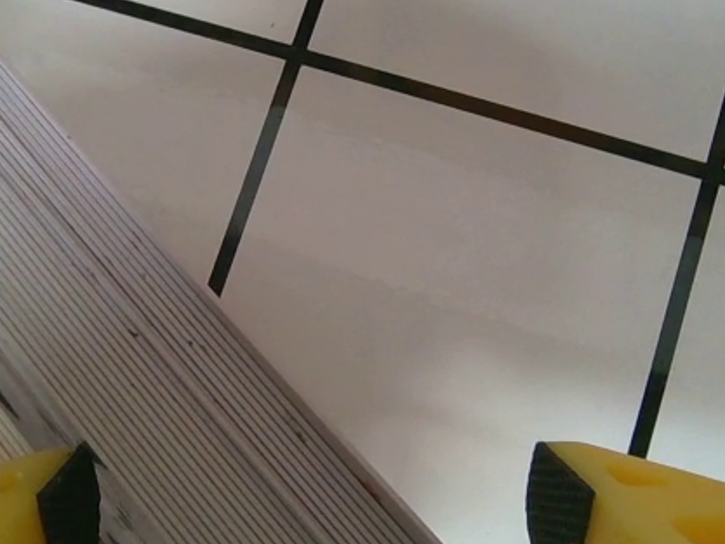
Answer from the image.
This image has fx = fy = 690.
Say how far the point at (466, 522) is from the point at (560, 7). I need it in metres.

0.120 metres

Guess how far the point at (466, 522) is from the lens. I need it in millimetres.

Around 155 millimetres.

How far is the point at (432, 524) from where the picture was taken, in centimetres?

Approximately 15.5 centimetres.

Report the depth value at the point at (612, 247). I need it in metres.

Approximately 0.160 metres.

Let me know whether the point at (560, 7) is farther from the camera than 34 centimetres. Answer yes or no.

No

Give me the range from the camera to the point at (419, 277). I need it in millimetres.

160 millimetres from the camera.

